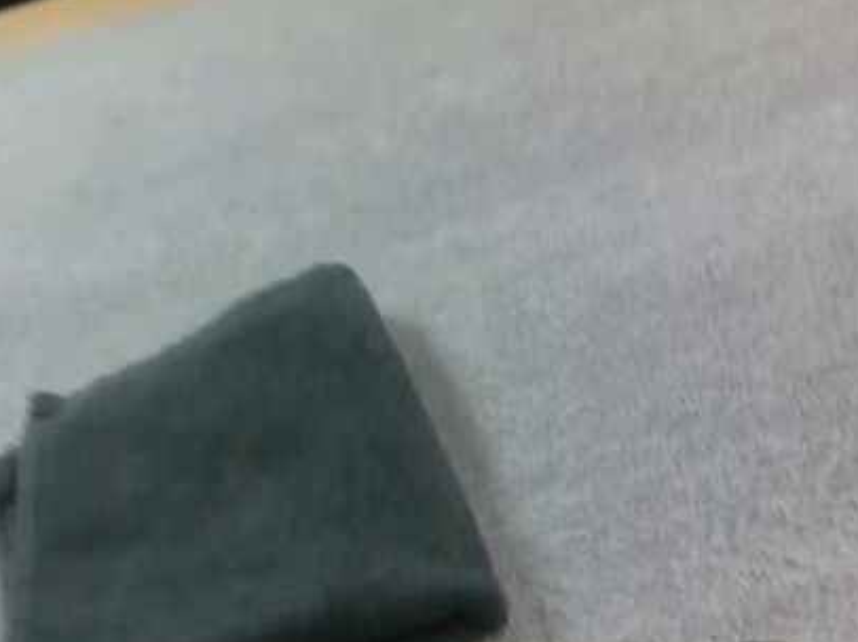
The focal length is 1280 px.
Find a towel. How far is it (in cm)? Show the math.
Position in the image: (239, 518)
Edges: (6, 623), (436, 436)
Apparent span = √((436 - 6)² + (623 - 436)²) = 469 px
Physical span ≈ 15.5 cm
Distance = focal length × physical span / apparent span = 1280 × 15.5 / 469 = 42.3 cm
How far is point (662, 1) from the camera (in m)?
0.603
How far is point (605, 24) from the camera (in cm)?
60.4
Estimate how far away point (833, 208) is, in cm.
48.2
